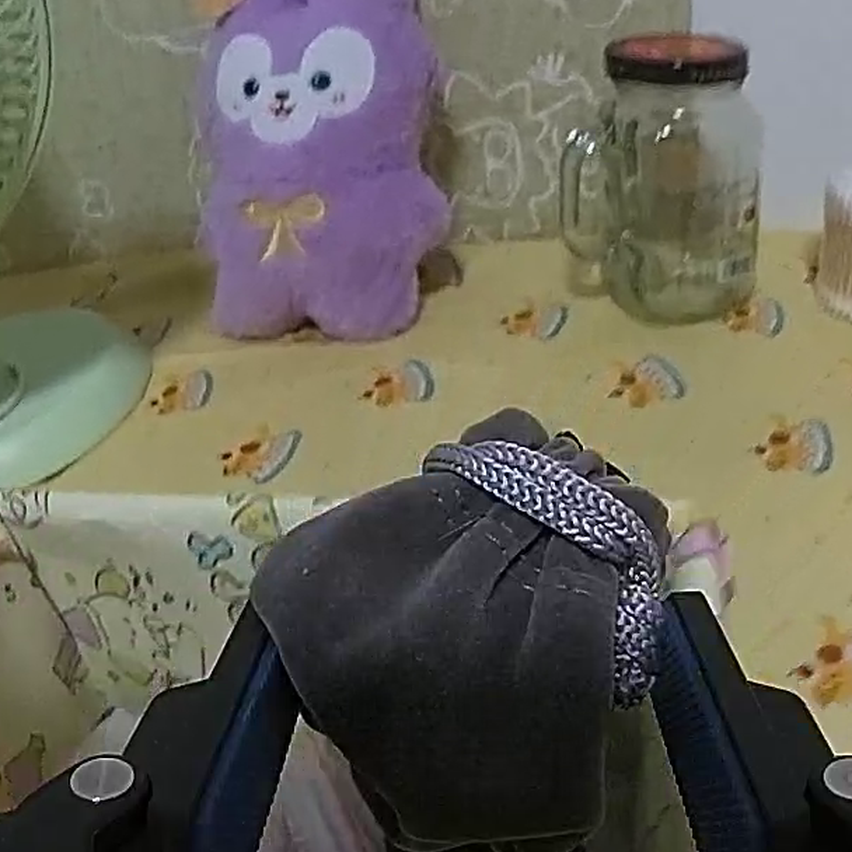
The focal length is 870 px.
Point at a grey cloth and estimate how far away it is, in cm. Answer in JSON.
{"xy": [440, 632], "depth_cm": 10.1}
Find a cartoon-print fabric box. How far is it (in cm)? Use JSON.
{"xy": [66, 607], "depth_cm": 22.5}
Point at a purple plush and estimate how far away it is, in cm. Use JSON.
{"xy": [324, 215], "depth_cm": 42.4}
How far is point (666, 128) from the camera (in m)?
0.390
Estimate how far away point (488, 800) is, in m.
0.099
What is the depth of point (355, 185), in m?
0.422
